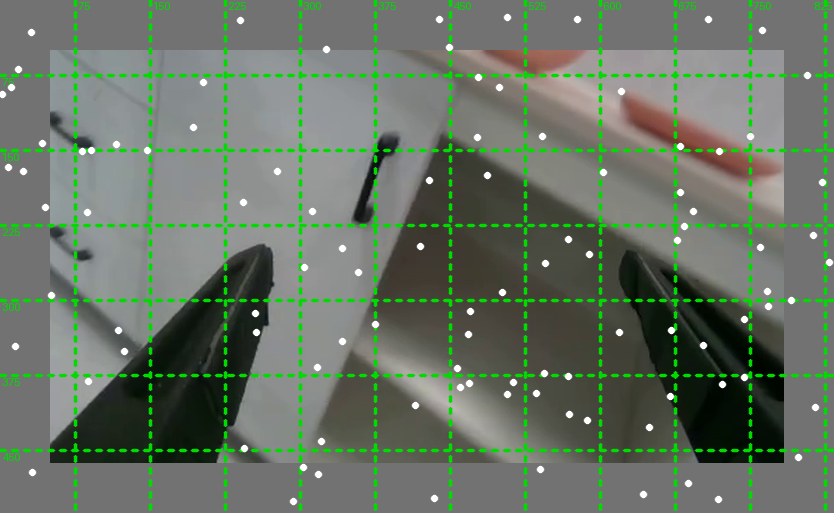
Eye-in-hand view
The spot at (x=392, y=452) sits 79.1 centimetres from the camera.
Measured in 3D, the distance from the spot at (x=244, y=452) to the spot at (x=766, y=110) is 108.8 centimetres.
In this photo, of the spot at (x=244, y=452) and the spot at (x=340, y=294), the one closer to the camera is the spot at (x=340, y=294).
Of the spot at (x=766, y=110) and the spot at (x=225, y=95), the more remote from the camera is the spot at (x=766, y=110).
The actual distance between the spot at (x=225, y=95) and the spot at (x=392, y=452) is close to 61.6 centimetres.
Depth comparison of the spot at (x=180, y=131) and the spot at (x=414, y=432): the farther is the spot at (x=414, y=432).
